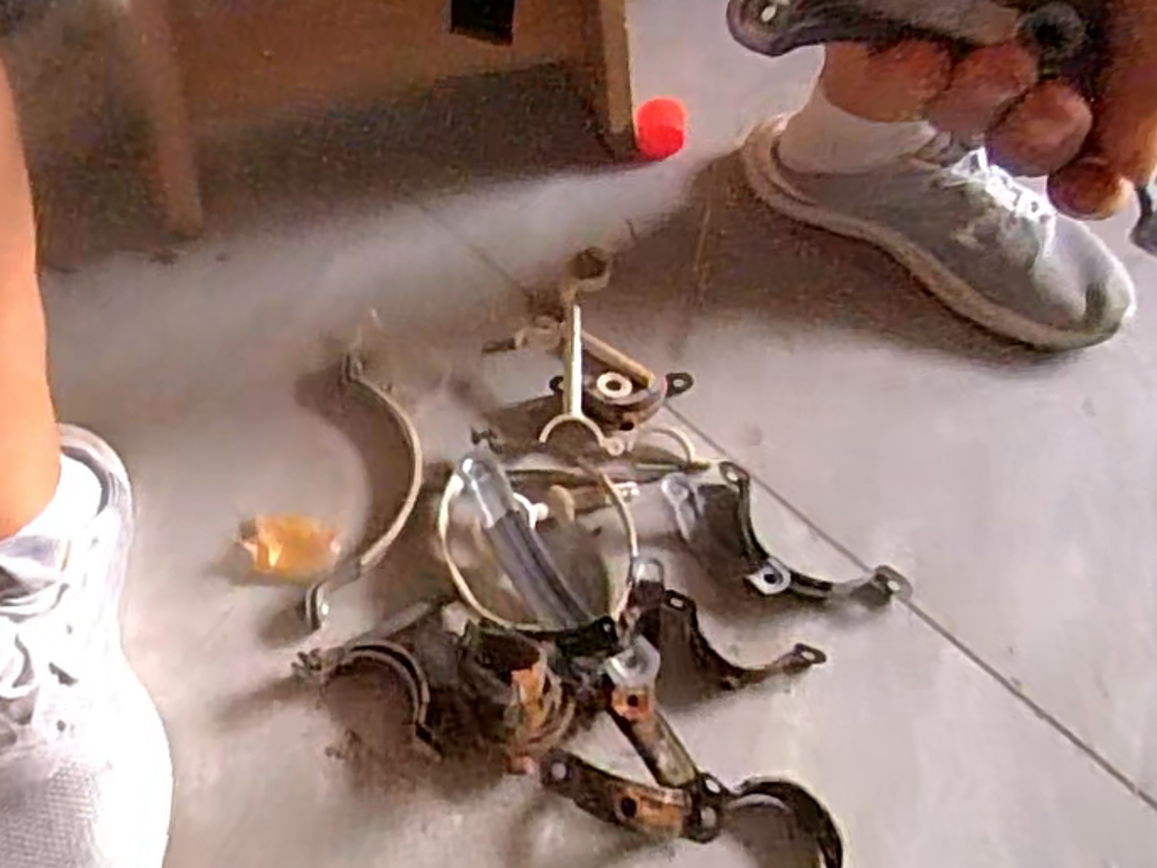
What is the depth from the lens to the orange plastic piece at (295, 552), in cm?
51.8
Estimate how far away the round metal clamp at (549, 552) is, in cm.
50.5
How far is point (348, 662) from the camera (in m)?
0.459
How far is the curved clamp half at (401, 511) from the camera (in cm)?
53.8
